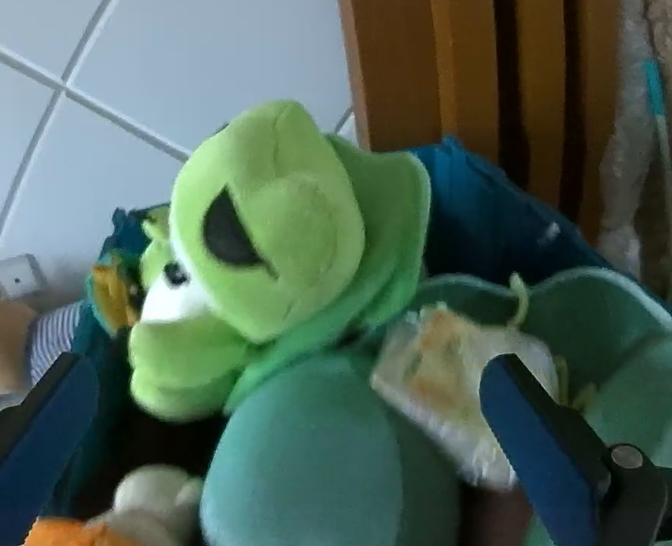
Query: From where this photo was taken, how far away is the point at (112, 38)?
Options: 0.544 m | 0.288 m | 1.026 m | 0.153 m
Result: 0.544 m
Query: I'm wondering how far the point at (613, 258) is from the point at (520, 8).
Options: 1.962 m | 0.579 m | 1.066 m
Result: 0.579 m
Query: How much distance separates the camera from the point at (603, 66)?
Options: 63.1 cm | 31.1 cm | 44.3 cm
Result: 63.1 cm
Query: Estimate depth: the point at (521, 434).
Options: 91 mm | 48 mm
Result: 91 mm
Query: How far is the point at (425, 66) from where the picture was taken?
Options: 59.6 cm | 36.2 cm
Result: 59.6 cm
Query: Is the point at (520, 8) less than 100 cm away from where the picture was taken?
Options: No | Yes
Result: Yes
